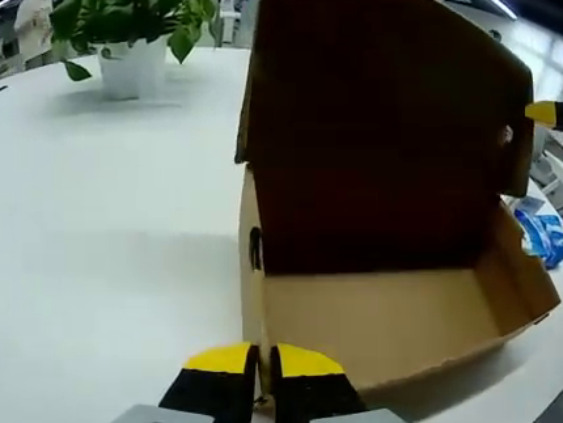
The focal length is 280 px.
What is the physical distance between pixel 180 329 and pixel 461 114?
1.007 feet

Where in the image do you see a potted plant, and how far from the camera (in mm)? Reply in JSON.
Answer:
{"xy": [138, 13], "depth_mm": 313}

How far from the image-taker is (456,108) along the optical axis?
20.5 cm

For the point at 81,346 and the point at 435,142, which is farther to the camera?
the point at 435,142

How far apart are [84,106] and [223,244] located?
0.456 meters

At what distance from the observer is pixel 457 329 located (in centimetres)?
21.1

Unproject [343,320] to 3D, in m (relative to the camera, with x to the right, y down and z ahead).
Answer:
(0.051, 0.087, 0.208)

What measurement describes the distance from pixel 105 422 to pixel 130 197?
0.231 metres

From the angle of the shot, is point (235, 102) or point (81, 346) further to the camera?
point (235, 102)

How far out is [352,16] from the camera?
161 millimetres

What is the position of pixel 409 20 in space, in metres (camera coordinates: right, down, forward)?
(0.104, -0.152, 0.163)

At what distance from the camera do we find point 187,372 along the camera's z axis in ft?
0.253

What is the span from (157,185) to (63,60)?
0.417 metres

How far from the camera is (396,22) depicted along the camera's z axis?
16.5 centimetres

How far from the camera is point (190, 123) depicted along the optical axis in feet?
1.350

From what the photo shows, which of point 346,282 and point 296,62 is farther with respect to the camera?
point 346,282

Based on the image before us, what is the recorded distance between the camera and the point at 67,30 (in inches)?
10.61

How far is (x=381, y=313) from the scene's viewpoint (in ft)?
0.709

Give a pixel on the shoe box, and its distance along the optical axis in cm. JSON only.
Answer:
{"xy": [397, 322], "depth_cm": 21.1}
